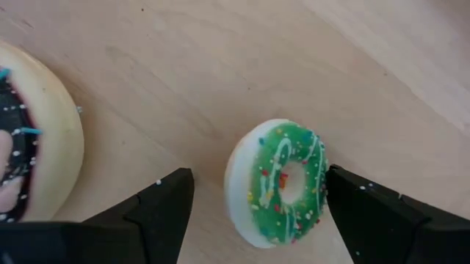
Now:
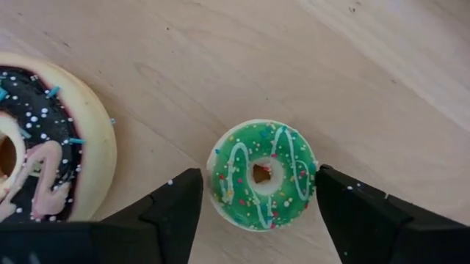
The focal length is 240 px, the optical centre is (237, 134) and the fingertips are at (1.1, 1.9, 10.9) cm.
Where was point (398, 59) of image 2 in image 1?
[392, 50]
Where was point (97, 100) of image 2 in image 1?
[60, 85]
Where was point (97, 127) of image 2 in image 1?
[57, 115]
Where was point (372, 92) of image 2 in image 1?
[363, 86]
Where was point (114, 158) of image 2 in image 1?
[80, 150]
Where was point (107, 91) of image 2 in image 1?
[74, 76]
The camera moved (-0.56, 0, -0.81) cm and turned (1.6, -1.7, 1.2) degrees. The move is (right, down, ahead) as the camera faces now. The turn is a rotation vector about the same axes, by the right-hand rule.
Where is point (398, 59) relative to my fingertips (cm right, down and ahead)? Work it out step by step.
Same point in image 1: (392, 50)
Lens distortion: small
Without the rotation = (392, 50) rotated by (-1.6, 1.7, -1.2) degrees = (399, 53)
Disparity in y = 53 - 59 = -6 px, too small to triangulate
Estimated depth: about 12.3 cm
Right of the camera: about 8.4 cm
Down from the camera: about -3.9 cm
From the fingertips = (right, down, depth) - fingertips = (8.4, -3.9, 12.3) - (1.1, 1.9, 10.9) = (7.3, -5.8, 1.4) cm
Between the fingers? no
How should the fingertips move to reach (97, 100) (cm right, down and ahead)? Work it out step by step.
Same point in image 1: (60, 85)
Lens distortion: small
Without the rotation = (60, 85) rotated by (-1.6, 1.7, -1.2) degrees = (71, 96)
Disparity in x = 71 - 97 = -26 px
Pixels from centre = 71 - 237 = -166 px
Depth = (focal length * move right - pixels from centre * move ahead) / disparity = (240 * (-0.56) - (-166) * (-0.81)) / (-26) = (-134.4 - 134.46) / (-26) = -268.86 / (-26) = 10.3 cm
Right of the camera = (x - centre x) * depth / focal length = (97 - 237) * 10.3 / 240 = -6.0 cm
Down from the camera = (y - centre y) * depth / focal length = (100 - 134) * 10.3 / 240 = -1.5 cm
From the fingertips = (right, down, depth) - fingertips = (-6.0, -1.5, 10.3) - (1.1, 1.9, 10.9) = (-7.1, -3.4, -0.6) cm
Between the fingers? no
